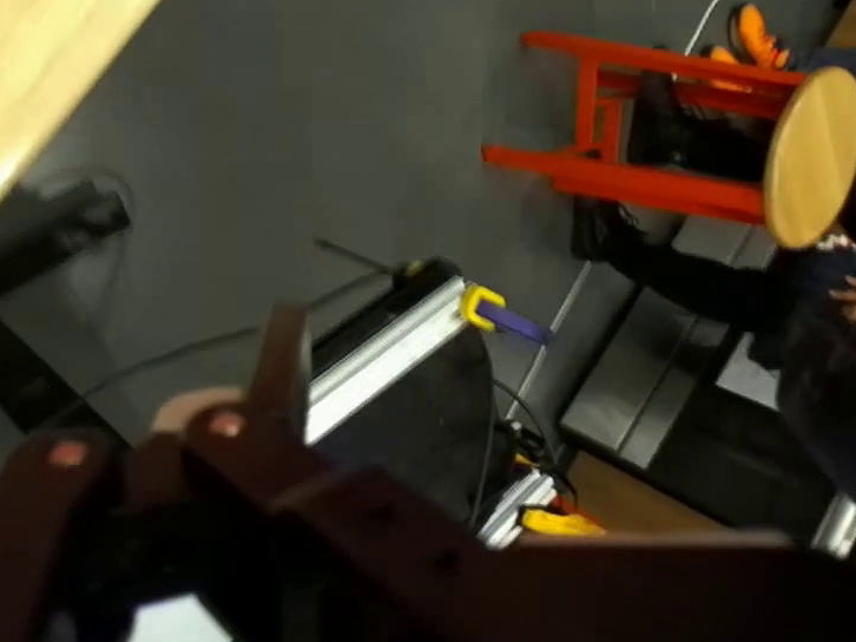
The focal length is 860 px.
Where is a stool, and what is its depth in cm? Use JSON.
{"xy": [815, 158], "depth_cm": 210.8}
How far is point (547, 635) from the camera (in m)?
0.07
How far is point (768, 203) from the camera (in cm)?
200.6
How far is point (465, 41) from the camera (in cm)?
226.3
